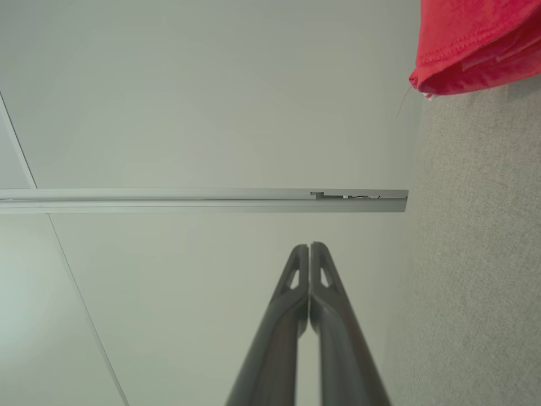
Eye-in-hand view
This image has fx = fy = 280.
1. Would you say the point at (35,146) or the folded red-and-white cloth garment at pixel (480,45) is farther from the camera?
point at (35,146)
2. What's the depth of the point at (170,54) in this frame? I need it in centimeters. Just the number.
67.1
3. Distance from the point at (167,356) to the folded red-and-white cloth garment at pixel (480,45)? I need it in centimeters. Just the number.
116.2
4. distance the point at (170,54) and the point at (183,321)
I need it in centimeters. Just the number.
76.5
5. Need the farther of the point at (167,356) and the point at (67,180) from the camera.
point at (167,356)
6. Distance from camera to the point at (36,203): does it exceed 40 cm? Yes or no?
yes
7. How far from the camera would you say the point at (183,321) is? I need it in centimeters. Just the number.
92.5
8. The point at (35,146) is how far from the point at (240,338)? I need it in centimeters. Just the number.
79.7
